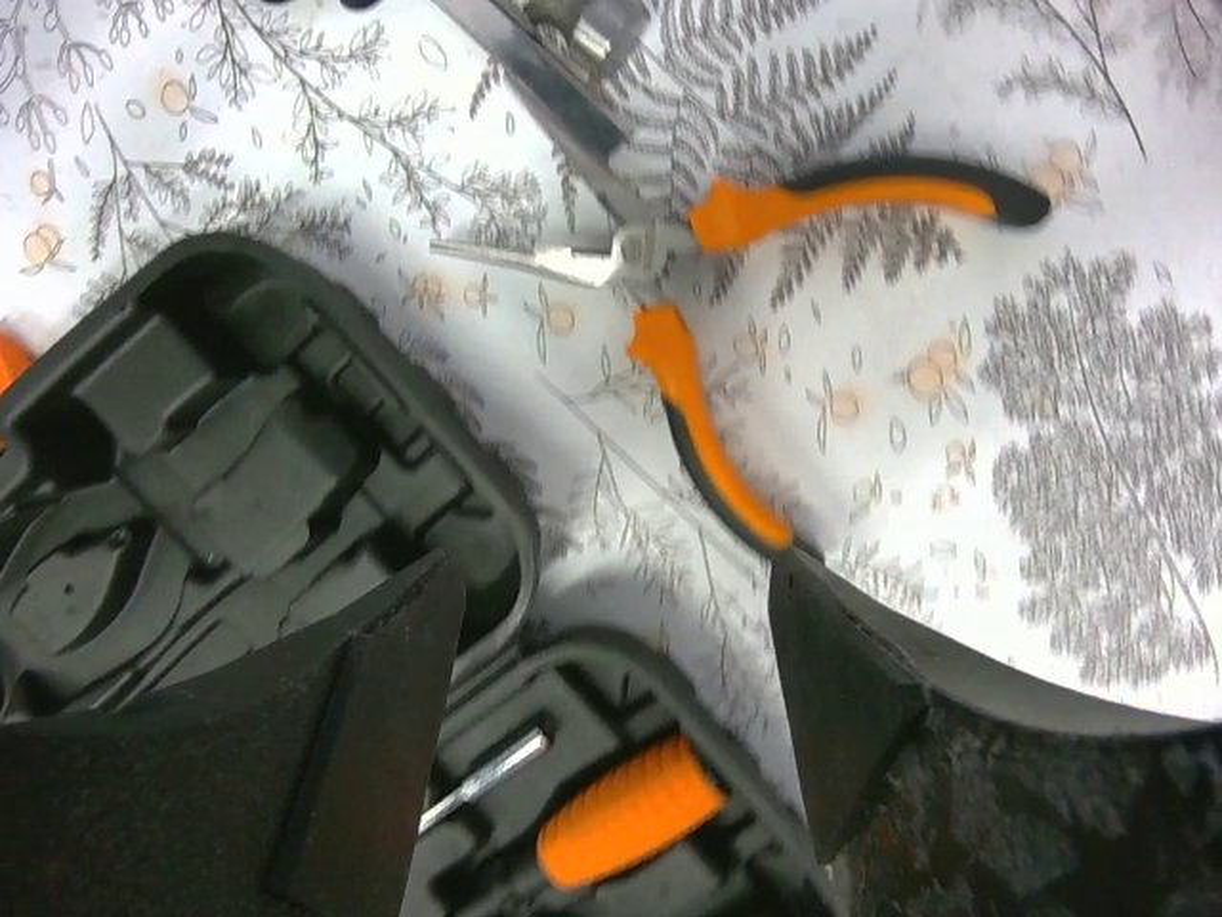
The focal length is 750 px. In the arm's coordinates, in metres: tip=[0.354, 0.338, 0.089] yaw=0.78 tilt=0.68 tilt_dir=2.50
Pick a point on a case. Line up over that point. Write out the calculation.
Case: at (231, 463)
Spot straight below the gripper: (649, 471)
Offset right in the picture ~ -0.122 m
Offset up in the picture ~ 0.004 m
Picture right, in the arm's axes = (cos(yaw), sin(yaw)) = (cos(0.78), sin(0.78)) = (0.711, 0.703)
Picture up, in the arm's axes = (-sin(yaw), cos(yaw)) = (-0.703, 0.711)
Move = offset right * picture right + offset up * picture up = -0.122 * (0.711, 0.703) + 0.004 * (-0.703, 0.711) = (-0.090, -0.083) m
Target = tip + move = (0.354, 0.338) + (-0.090, -0.083) = (0.264, 0.255) m
Distance to move = sqrt((-0.090)**2 + (-0.083)**2) = 0.122 m
Already lined up (within 0.02 m)? 0.122 >= 0.02, so no
